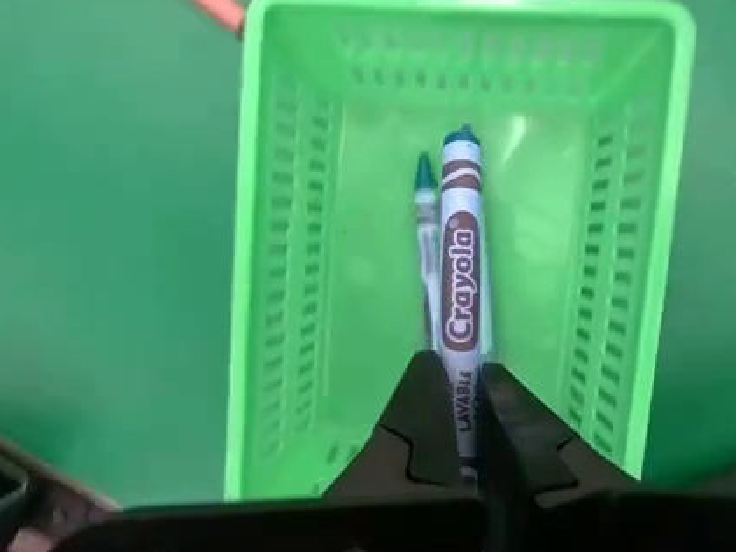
Operator: Would the spot at pixel (x=656, y=430) be farther from the viewpoint than the teal crayon at (x=460, y=300)? True or false?
Robot: true
Operator: I'm trying to figure out if the spot at pixel (x=34, y=463) or the spot at pixel (x=587, y=339) is closer to the camera. Which?
Robot: Should be the spot at pixel (x=587, y=339).
Operator: What's the distance to the spot at pixel (x=219, y=249) from the camera position?
Robot: About 21.8 cm from the camera.
Operator: The spot at pixel (x=474, y=370) vs the spot at pixel (x=191, y=458), which is nearer the lens?
Robot: The spot at pixel (x=474, y=370) is nearer.
Operator: If I'm looking through this camera, how far away is the spot at pixel (x=165, y=431)?
Robot: About 22.6 cm.
